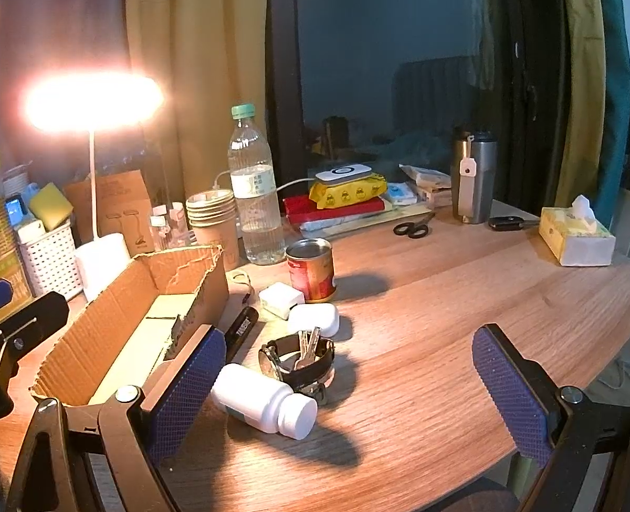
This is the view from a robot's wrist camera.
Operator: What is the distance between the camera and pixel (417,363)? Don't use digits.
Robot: Eleven inches.
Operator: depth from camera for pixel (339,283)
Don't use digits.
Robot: Seventeen inches.
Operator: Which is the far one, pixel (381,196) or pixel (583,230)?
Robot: Pixel (381,196).
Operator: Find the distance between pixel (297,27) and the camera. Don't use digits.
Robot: Twenty-three inches.
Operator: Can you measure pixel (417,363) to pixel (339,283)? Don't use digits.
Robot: Seven inches.
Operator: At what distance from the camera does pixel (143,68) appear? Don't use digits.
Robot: Eighteen inches.
